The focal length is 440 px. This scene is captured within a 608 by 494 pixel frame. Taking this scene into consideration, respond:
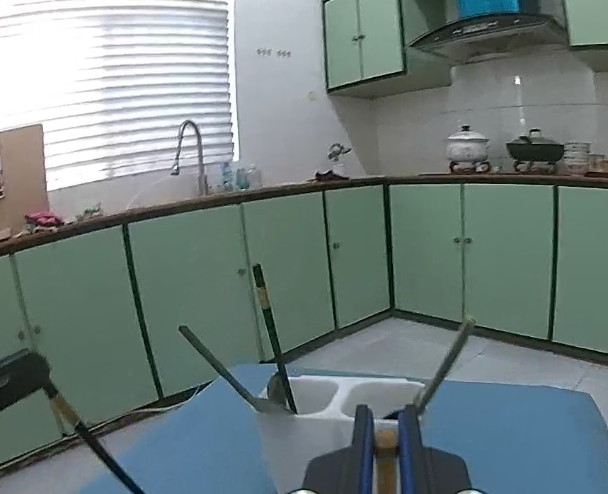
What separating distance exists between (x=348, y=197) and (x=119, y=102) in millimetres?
1258

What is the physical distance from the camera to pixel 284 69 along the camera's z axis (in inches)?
98.08

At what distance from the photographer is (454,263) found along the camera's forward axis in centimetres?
202.9

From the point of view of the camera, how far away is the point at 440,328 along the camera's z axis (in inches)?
84.56

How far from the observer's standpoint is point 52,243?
1332mm

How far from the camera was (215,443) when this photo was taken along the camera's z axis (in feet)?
1.676

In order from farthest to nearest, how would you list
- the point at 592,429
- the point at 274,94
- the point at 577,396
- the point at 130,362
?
the point at 274,94, the point at 130,362, the point at 577,396, the point at 592,429

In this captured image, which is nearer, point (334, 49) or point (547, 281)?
point (547, 281)

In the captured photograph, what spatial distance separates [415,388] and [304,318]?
1651mm

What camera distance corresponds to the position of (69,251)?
4.504 ft

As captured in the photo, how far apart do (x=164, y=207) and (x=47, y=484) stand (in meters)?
1.086

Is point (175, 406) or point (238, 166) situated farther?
point (238, 166)

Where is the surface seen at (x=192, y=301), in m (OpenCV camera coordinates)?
(-0.442, 0.202, 1.663)

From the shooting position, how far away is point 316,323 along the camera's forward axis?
6.744 ft

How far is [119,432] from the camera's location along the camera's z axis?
1.459 meters

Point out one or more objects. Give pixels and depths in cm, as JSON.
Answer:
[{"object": "blue-clothed desk", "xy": [525, 416], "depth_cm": 46.4}]

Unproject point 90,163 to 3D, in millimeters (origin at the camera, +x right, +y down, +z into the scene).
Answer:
(-1027, -421, 1879)

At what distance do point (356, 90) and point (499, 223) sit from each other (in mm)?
1340
